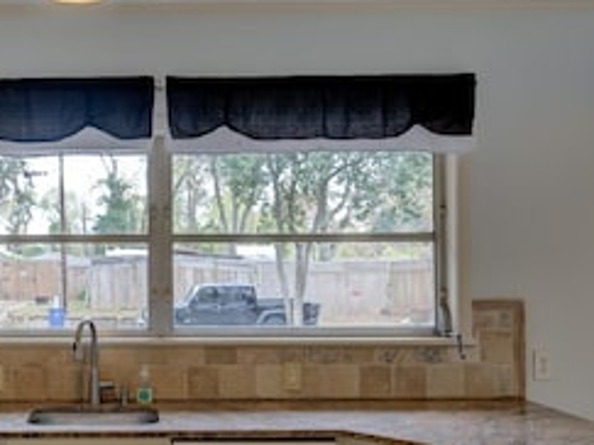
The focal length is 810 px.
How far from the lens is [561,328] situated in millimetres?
3731

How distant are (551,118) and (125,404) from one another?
2.17 meters

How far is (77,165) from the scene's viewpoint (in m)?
3.43

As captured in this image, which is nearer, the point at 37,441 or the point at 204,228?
the point at 37,441

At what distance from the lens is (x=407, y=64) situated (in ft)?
12.0

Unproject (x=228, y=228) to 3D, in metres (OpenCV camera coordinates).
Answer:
(-0.31, 0.03, 3.55)

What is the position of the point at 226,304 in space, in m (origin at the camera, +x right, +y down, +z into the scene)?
(-0.32, 0.36, 3.52)

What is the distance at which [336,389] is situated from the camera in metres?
3.47

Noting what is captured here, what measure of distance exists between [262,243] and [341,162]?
49cm

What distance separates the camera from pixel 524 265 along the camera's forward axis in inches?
146

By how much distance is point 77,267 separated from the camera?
3.40 metres

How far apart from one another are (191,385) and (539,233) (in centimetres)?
161

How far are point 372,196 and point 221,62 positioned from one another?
0.88 metres

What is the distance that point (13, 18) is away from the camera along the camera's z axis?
332cm

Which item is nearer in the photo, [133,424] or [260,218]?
[133,424]

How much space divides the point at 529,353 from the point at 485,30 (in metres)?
1.38

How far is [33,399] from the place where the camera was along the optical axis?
3.21m

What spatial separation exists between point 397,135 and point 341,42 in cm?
47

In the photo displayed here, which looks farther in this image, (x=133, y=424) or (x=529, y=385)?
(x=529, y=385)

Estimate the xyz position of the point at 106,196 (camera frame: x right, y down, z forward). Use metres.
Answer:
(-0.83, -0.11, 3.44)

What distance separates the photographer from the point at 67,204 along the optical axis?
134 inches
